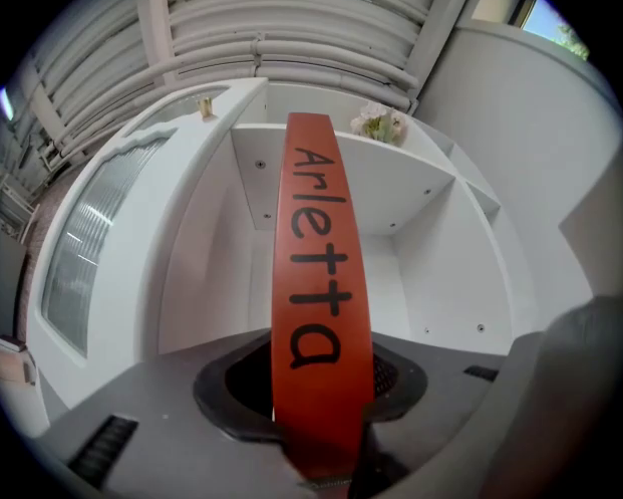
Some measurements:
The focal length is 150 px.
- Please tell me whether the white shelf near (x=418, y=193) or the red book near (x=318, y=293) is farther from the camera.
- the white shelf
